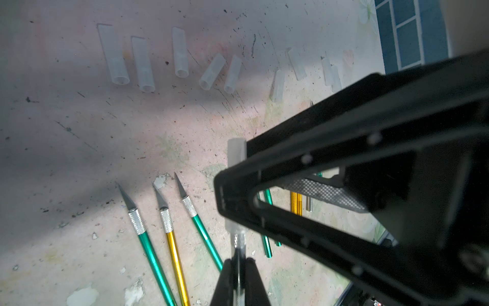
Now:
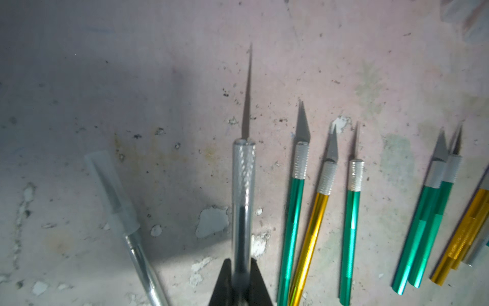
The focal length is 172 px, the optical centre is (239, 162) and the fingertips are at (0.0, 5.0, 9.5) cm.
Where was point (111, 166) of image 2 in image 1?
out of view
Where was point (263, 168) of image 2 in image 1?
[109, 240]
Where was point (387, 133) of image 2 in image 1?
[203, 167]
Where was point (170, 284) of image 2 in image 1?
out of view
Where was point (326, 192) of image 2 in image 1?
[169, 229]
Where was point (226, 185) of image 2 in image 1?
[81, 269]
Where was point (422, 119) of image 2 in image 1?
[225, 146]
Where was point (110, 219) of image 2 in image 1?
out of view
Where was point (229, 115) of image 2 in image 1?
[56, 222]
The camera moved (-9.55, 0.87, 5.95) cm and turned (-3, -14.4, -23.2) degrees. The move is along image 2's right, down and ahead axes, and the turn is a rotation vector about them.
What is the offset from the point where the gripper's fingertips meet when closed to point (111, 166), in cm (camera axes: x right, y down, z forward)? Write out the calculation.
In image 1: out of view, so can't triangulate
Estimated depth ≈ 8.5 cm
Right of the camera = (x − centre x) × depth / focal length = (111 − 239) × 8.5 / 172 = -6.3 cm
Down from the camera = (y − centre y) × depth / focal length = (166 − 162) × 8.5 / 172 = 0.2 cm
Offset = (right, down, depth) − fingertips = (-6.3, 0.2, 8.5) − (0.0, 5.0, 9.5) = (-6.3, -4.8, -1.0) cm
Between the fingers? no
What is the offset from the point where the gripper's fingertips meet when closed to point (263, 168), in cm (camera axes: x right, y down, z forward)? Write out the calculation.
In image 1: (109, 240)
Lens distortion: small
Without the rotation = (109, 240) rotated by (3, 14.4, 23.2) degrees = (153, 179)
Disparity in x = 153 − 263 = -110 px
Pixels from centre = 153 − 239 = -86 px
Depth = (focal length × move right − pixels from centre × move ahead) / disparity = (172 × (-9.55) − (-86) × 5.95) / (-110) = (-1642.6 − (-511.7)) / (-110) = -1130.9 / (-110) = 10.3 cm
Right of the camera = (x − centre x) × depth / focal length = (263 − 239) × 10.3 / 172 = 1.4 cm
Down from the camera = (y − centre y) × depth / focal length = (168 − 162) × 10.3 / 172 = 0.4 cm
Offset = (right, down, depth) − fingertips = (1.4, 0.4, 10.3) − (0.0, 5.0, 9.5) = (1.4, -4.6, 0.8) cm
Between the fingers? no
